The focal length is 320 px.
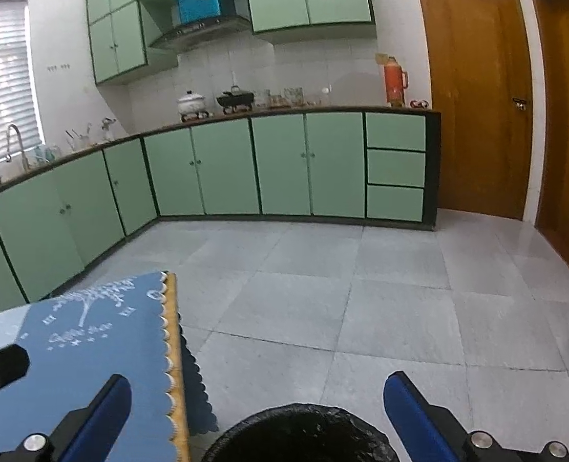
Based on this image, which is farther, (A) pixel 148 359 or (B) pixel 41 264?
(B) pixel 41 264

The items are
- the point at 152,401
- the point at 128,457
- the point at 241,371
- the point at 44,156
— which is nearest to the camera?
the point at 128,457

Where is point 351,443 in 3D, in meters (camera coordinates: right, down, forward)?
(0.130, 0.371, 0.458)

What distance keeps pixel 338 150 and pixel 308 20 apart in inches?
35.88

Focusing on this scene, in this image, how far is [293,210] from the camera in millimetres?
2175

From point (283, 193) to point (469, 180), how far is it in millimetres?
1508

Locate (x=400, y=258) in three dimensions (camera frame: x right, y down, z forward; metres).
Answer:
(0.633, 0.130, 1.628)

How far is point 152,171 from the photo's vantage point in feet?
7.798

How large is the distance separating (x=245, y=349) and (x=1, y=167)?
1.866 metres

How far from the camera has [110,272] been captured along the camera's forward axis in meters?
1.762

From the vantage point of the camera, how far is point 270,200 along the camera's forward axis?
2201mm

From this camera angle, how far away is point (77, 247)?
1.696 meters

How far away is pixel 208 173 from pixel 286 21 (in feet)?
4.074

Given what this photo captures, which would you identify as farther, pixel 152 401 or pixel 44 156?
pixel 44 156

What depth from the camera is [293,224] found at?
2.178m

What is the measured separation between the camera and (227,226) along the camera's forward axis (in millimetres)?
2262

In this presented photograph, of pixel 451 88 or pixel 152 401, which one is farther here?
pixel 451 88

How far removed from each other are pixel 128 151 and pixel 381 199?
72.89 inches

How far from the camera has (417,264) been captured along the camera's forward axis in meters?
1.564

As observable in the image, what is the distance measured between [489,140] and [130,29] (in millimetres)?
2958

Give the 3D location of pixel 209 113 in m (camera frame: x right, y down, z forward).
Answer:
(-0.596, -0.999, 2.456)

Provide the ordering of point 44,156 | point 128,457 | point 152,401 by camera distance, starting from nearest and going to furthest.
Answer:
point 128,457
point 152,401
point 44,156

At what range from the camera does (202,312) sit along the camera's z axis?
1.316 meters
